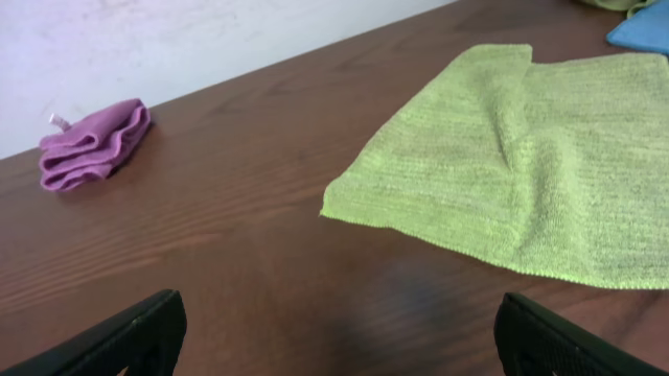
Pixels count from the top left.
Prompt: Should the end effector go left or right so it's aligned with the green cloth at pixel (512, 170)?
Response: right

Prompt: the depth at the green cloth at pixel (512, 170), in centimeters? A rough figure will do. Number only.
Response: 30

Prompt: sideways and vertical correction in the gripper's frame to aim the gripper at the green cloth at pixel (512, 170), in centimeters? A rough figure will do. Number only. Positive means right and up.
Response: [16, -4]

